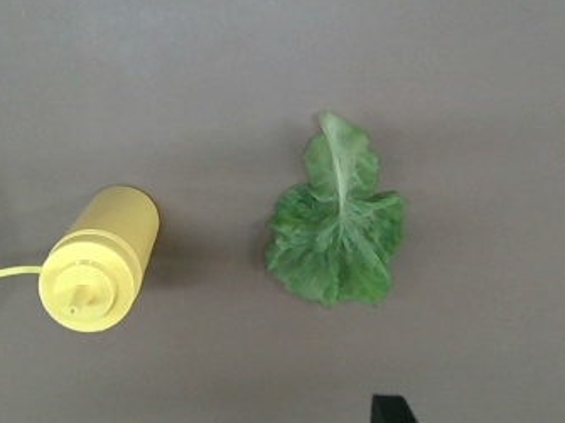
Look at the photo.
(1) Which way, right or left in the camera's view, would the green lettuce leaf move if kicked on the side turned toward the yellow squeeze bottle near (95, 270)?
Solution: right
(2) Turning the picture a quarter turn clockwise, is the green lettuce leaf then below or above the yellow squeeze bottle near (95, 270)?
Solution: below
